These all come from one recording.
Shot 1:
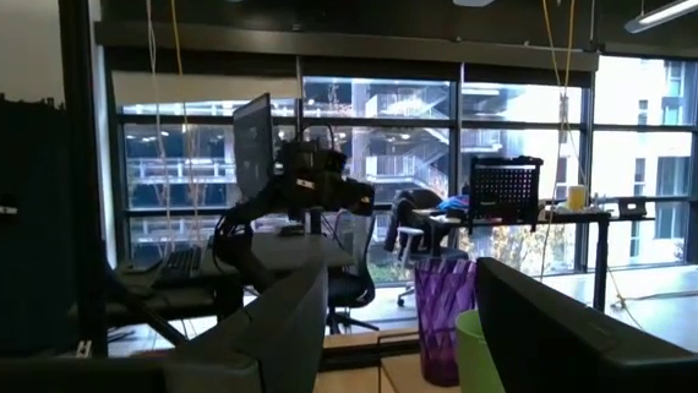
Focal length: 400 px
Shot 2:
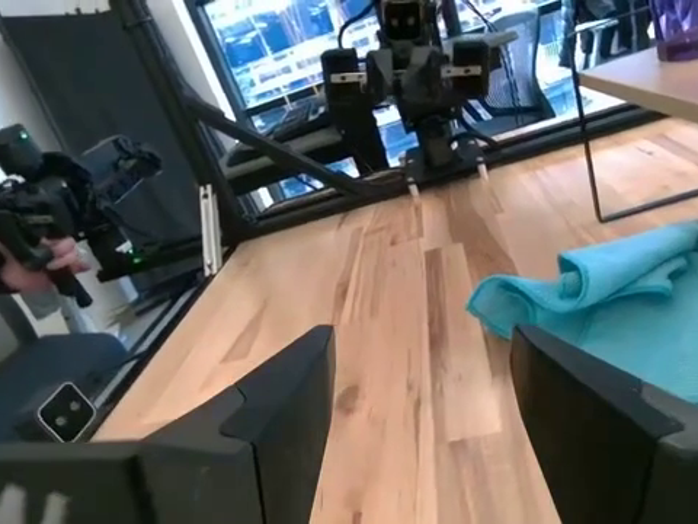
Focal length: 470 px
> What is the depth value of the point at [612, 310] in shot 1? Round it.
3.5m
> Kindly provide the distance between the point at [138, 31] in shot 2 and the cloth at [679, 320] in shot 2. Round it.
0.8m
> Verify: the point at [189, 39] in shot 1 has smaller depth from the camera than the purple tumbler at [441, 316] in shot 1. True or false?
False
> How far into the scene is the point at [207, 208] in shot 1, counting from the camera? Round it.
4.1m
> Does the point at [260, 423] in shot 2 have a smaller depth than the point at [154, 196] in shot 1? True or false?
True
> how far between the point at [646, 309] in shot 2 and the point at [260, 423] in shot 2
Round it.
0.3m
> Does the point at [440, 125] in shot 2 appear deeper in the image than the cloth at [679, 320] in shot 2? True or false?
True
